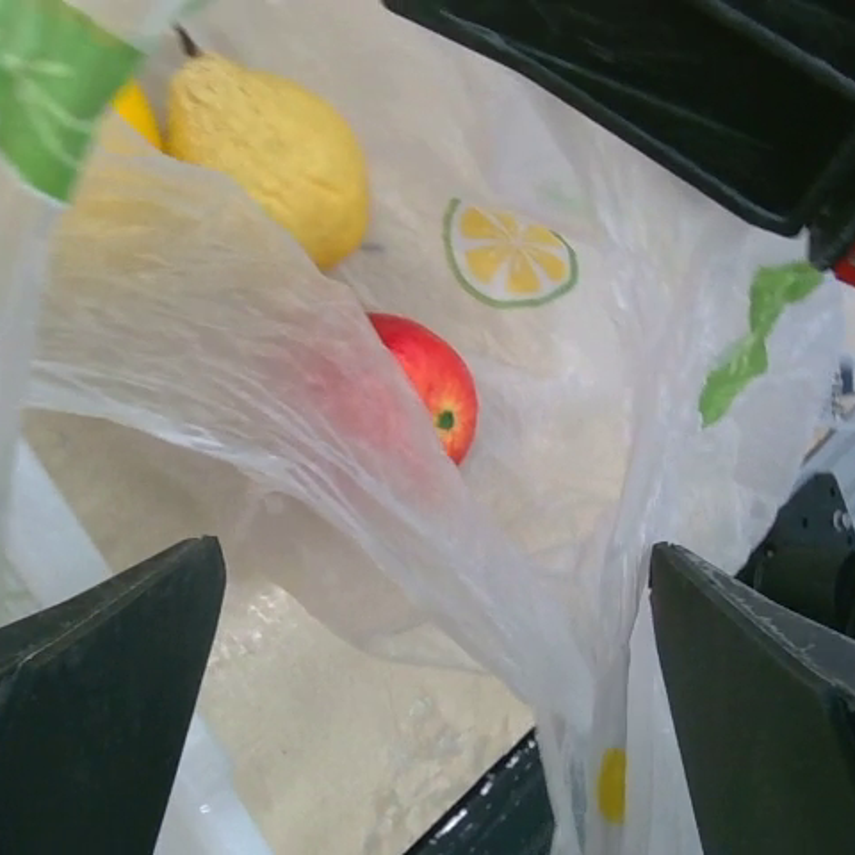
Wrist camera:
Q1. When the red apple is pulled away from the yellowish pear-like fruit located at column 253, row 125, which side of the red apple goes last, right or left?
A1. Left

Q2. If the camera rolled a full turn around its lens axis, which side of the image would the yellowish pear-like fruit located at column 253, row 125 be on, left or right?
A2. Left

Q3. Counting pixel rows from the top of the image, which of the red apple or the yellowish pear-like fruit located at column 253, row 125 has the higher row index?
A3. The red apple

